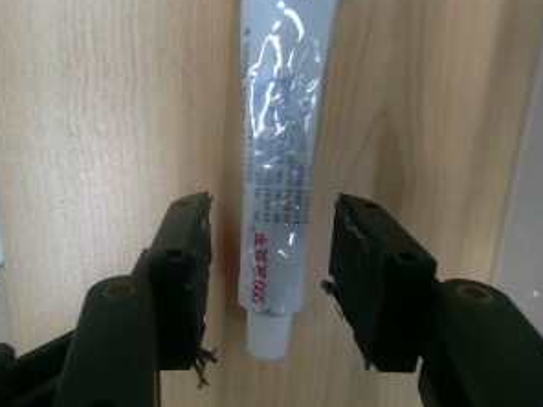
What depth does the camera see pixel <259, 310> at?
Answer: 12.3 cm
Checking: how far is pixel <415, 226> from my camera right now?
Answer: 14.9 cm
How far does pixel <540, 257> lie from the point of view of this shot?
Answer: 16.2 cm
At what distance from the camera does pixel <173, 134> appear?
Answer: 12.6 cm
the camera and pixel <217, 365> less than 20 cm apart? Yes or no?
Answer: yes
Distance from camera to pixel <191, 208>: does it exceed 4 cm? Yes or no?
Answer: yes
